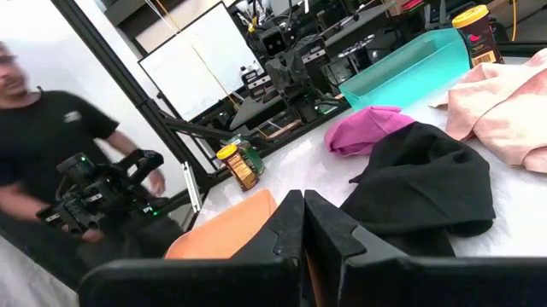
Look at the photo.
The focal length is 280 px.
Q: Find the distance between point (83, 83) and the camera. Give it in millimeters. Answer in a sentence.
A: Seen from the camera, point (83, 83) lies at a depth of 2526 mm.
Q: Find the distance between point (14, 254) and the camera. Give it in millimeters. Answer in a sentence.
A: Seen from the camera, point (14, 254) lies at a depth of 1665 mm.
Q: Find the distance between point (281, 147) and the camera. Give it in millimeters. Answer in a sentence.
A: Seen from the camera, point (281, 147) lies at a depth of 780 mm.
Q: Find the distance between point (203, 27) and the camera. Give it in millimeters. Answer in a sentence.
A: Seen from the camera, point (203, 27) lies at a depth of 2926 mm.
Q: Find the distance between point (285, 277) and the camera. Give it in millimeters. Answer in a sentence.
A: Seen from the camera, point (285, 277) lies at a depth of 35 mm.
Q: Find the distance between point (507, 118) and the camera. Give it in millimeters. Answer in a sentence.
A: Seen from the camera, point (507, 118) lies at a depth of 314 mm.
